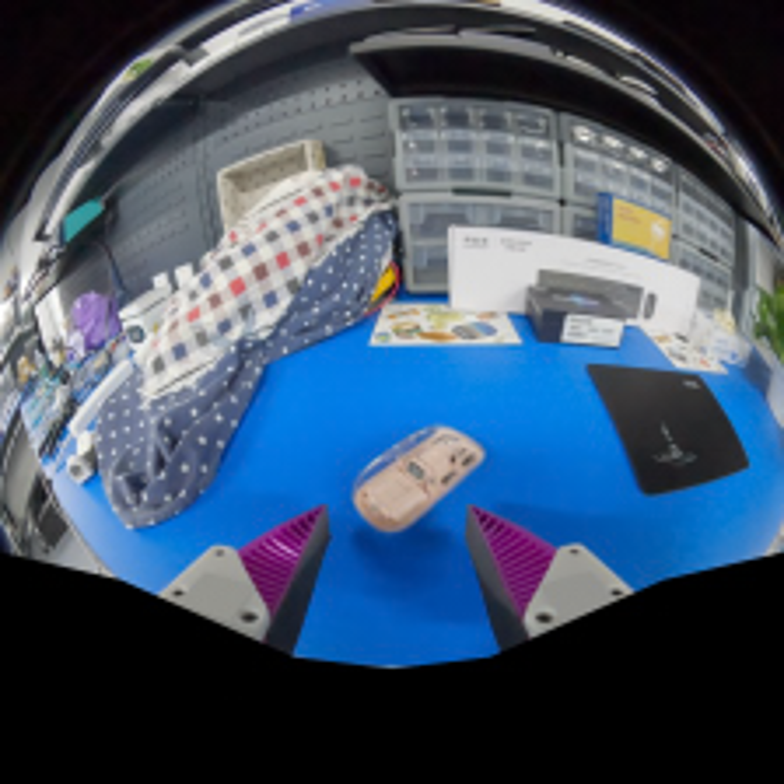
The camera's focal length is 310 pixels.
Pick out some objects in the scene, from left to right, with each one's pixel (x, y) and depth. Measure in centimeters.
- blue polka dot cloth: [155, 456]; 23.6 cm
- woven beige basket: [239, 187]; 56.3 cm
- sticker sheet: [404, 323]; 46.9 cm
- transparent beige computer mouse: [425, 467]; 23.0 cm
- clear plastic drawer cabinet: [425, 218]; 46.1 cm
- white box: [488, 267]; 43.5 cm
- small black box: [558, 316]; 36.9 cm
- clear plastic drawer cabinet: [582, 222]; 39.8 cm

